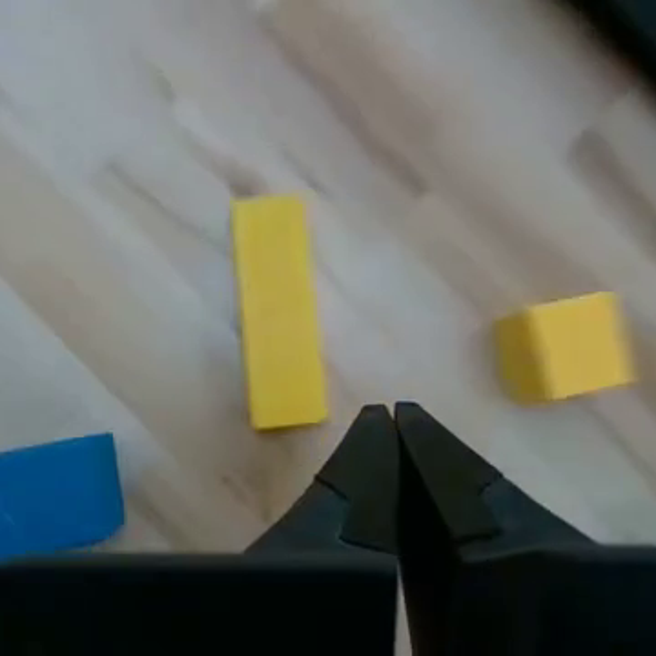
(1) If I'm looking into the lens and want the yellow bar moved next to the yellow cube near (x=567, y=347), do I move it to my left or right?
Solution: Left.
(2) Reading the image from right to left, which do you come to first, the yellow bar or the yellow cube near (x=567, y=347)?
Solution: The yellow cube.
